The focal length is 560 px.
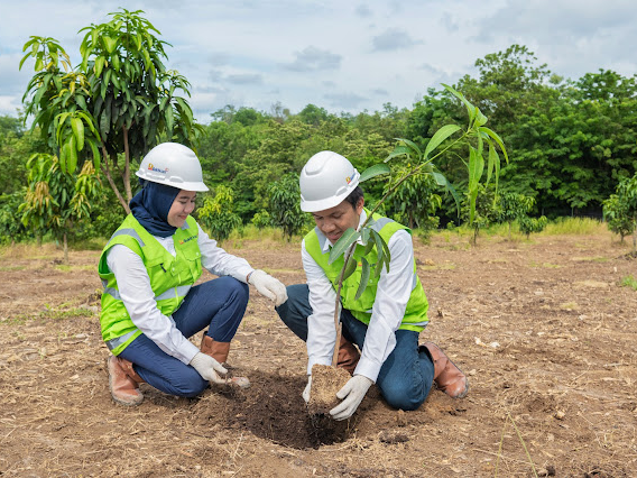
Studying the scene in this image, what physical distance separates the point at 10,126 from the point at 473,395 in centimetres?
5134

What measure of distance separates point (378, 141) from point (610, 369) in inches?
1182

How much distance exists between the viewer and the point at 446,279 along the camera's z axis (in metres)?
7.82

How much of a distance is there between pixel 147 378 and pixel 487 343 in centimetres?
248

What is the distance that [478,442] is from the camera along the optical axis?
93.2 inches

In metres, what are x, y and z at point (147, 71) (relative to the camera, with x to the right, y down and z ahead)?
(-1.27, -1.24, 4.14)

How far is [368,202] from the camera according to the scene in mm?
24791

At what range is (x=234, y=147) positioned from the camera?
125ft

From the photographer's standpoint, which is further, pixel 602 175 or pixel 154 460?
pixel 602 175

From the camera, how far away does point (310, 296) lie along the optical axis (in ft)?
9.31

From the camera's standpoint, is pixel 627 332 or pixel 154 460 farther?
pixel 627 332

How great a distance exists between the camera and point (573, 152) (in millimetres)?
25741

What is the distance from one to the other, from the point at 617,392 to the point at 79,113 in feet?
11.7

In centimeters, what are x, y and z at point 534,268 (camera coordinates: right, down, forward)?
(347, 48, 914)

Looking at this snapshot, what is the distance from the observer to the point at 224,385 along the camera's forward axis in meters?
2.80

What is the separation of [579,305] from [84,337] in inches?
180

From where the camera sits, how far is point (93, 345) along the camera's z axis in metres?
4.01

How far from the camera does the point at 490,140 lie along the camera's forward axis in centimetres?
219

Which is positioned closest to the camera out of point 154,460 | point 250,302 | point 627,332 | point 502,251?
point 154,460

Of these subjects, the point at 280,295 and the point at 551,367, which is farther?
the point at 551,367

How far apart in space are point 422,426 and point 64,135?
9.50 ft

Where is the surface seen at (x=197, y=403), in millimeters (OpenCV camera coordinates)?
(-585, 797, 2718)

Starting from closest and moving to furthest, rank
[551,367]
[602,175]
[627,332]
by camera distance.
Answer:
[551,367] → [627,332] → [602,175]
